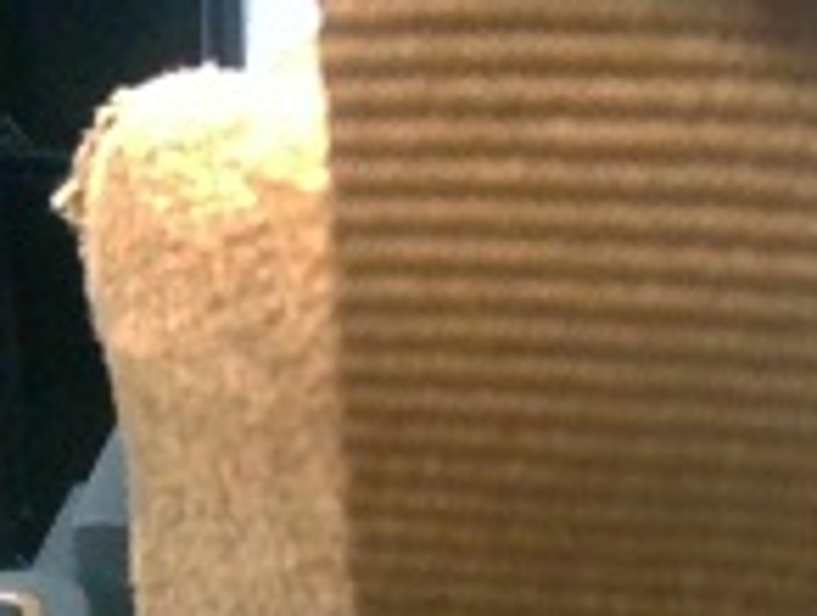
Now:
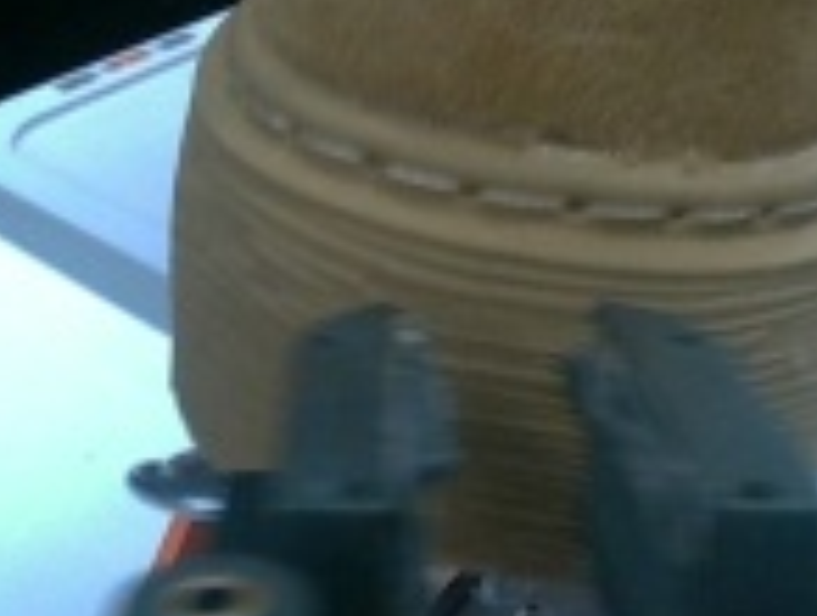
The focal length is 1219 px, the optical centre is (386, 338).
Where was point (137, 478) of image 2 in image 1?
out of view
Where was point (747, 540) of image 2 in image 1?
on the gripper
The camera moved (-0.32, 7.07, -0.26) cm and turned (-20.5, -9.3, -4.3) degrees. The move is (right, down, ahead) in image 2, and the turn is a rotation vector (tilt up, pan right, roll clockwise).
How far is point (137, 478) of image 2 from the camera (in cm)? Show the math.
Same point in image 1: out of view, so can't triangulate
Depth by eye ~ 27.6 cm
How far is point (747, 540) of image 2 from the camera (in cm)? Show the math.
Same point in image 1: it moves with the camera, so can't triangulate
Depth by eye ~ 7.7 cm
